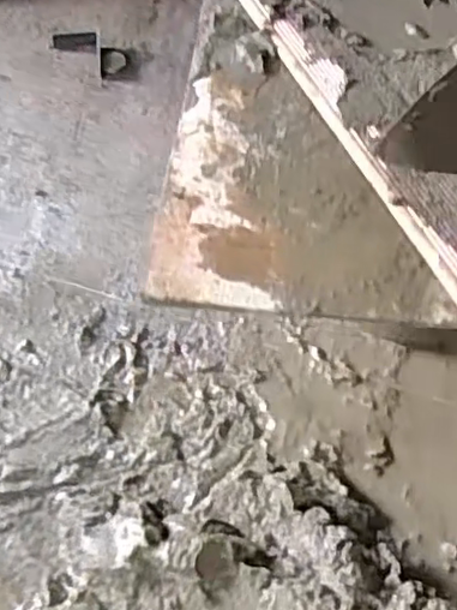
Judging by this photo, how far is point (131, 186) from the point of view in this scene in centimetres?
100.2

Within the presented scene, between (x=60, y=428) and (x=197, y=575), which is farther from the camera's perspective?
(x=60, y=428)

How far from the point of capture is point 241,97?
0.616 m

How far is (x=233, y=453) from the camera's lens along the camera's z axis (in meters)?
0.814

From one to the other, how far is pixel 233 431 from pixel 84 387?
17.1cm

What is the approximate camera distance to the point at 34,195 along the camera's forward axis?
3.212 ft

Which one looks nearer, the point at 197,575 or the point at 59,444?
the point at 197,575

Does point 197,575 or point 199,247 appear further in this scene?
point 197,575

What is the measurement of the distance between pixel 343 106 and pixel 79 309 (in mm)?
435

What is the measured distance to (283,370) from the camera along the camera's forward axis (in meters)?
0.865

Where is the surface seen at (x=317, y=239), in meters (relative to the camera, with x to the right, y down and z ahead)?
(0.065, -0.048, 0.546)

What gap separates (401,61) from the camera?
2.005 feet

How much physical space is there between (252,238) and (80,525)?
1.192 feet

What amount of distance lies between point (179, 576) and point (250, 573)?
0.214ft

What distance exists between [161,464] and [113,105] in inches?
20.90

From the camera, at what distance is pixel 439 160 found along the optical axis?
41.3 centimetres

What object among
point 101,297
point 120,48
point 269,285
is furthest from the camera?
point 120,48

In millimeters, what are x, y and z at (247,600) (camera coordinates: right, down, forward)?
(17, 258, 705)

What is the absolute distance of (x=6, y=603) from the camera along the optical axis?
73.6 centimetres

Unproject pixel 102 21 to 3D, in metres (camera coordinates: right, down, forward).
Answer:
(-0.199, -0.446, 1.137)

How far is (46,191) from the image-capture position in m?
0.984

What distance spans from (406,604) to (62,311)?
0.474 metres

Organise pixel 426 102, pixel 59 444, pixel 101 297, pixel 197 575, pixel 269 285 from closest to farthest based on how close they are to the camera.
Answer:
pixel 426 102, pixel 269 285, pixel 197 575, pixel 59 444, pixel 101 297
